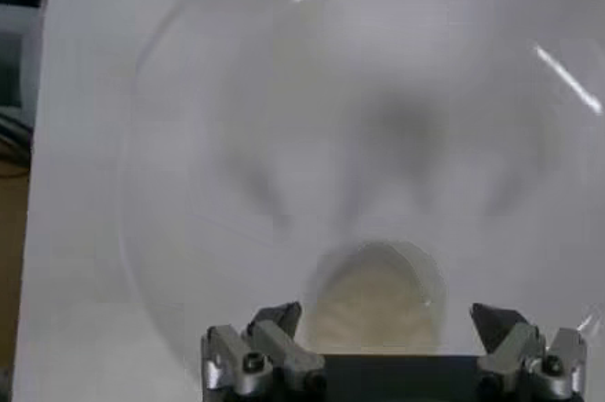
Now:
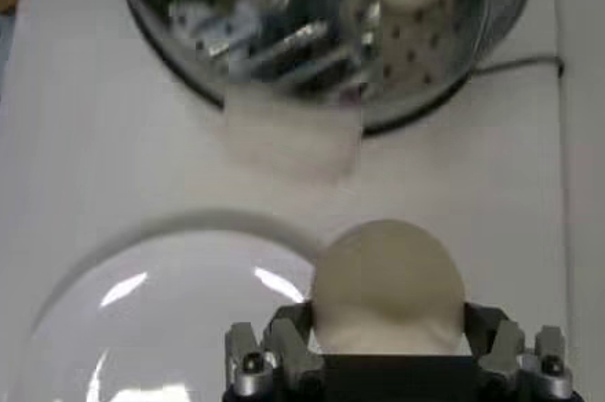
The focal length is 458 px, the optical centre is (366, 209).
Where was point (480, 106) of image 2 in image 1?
out of view
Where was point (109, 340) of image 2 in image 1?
[249, 92]
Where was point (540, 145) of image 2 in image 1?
out of view
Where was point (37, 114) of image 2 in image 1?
out of view
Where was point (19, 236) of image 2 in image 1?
out of view
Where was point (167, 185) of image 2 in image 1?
out of view
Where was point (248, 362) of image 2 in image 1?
on the gripper
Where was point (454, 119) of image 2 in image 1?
out of view
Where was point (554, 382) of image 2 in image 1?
on the gripper
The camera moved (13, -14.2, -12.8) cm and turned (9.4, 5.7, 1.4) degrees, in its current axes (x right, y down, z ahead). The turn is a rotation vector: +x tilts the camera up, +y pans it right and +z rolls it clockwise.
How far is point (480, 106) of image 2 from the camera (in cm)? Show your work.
Same point in image 1: out of view, so can't triangulate
Depth ≈ 52.8 cm
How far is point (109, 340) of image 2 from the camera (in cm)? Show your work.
Same point in image 1: (249, 92)
Lens distortion: small
With the camera's turn undone = (249, 92) rotated by (-9.4, -5.7, -1.4) degrees = (201, 171)
Disparity in y = 171 − 340 = -169 px
Pixels from centre = 171 − 209 = -38 px
Depth = (focal length × move down − pixels from centre × move ahead) / disparity = (458 × (-14.2) − (-38) × (-12.8)) / (-169) = (-6503.6 − 486.4) / (-169) = -6990 / (-169) = 41.4 cm
